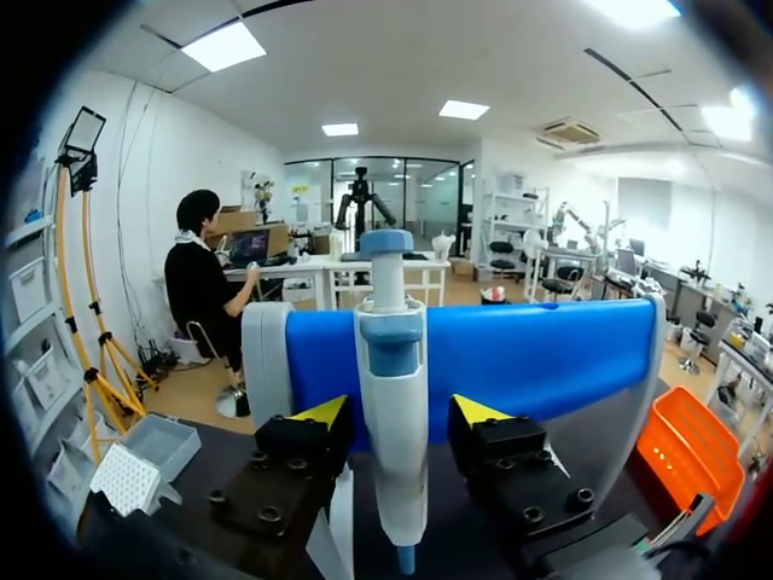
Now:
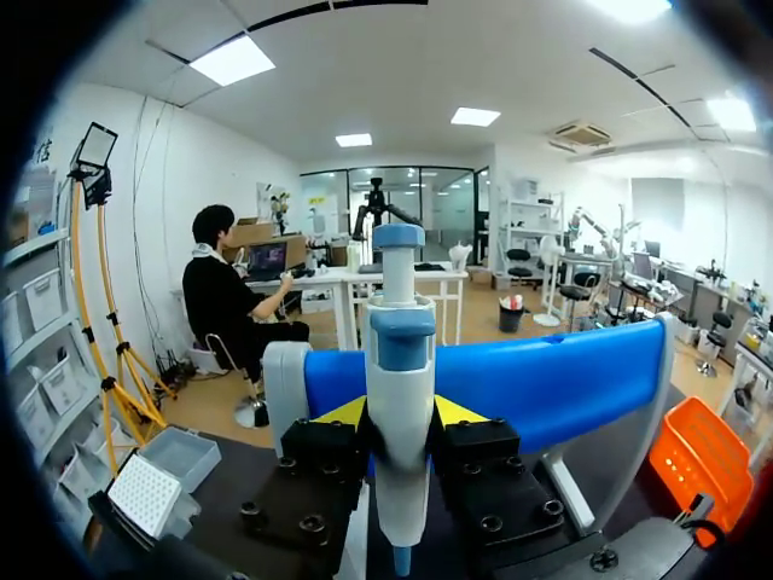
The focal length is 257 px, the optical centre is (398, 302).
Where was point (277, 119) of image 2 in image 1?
[264, 106]
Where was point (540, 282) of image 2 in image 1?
[522, 275]
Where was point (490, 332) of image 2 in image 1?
hidden
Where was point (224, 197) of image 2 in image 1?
[208, 183]
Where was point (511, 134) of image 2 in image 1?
[499, 129]
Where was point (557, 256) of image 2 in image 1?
[540, 250]
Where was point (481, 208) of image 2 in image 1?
[465, 201]
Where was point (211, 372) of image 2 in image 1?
[193, 362]
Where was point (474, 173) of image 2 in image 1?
[459, 166]
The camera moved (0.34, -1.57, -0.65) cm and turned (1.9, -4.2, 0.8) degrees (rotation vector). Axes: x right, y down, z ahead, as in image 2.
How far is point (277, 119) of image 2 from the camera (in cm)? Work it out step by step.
Match in image 1: (264, 106)
Lens distortion: too large to triangulate
Depth ≈ 250.1 cm
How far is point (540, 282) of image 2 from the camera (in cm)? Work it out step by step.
Match in image 1: (522, 275)
Lens distortion: too large to triangulate
Depth ≈ 407.2 cm
